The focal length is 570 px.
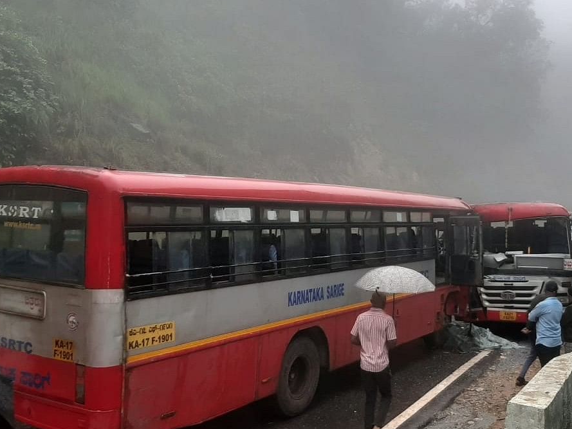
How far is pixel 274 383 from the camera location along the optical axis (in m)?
6.44

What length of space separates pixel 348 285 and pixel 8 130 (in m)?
11.5

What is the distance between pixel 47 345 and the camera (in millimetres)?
5061

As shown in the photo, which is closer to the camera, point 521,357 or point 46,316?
point 46,316

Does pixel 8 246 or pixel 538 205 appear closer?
pixel 8 246

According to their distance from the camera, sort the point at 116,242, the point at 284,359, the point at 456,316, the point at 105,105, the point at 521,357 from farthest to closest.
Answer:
the point at 105,105, the point at 456,316, the point at 521,357, the point at 284,359, the point at 116,242

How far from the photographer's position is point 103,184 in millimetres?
4942

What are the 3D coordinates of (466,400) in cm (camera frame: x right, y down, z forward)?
(241, 248, 741)

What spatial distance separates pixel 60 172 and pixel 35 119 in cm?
1201

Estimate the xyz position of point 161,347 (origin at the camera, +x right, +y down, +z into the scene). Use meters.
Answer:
(-1.10, 1.18, 5.16)

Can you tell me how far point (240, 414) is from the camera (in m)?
7.02

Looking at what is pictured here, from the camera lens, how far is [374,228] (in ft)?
27.8

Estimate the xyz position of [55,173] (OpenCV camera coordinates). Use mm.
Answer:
(-2044, -367, 5220)

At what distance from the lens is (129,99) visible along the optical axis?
26.6m

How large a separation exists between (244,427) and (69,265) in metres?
2.87

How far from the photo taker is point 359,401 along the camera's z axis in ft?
24.5

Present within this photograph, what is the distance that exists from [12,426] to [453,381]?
6062mm

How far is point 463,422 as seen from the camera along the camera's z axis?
6.57 m

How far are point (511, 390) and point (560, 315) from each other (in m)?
1.25

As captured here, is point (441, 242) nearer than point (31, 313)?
No

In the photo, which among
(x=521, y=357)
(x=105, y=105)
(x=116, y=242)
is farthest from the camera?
(x=105, y=105)

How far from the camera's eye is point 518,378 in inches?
308

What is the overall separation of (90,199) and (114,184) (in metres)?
0.23
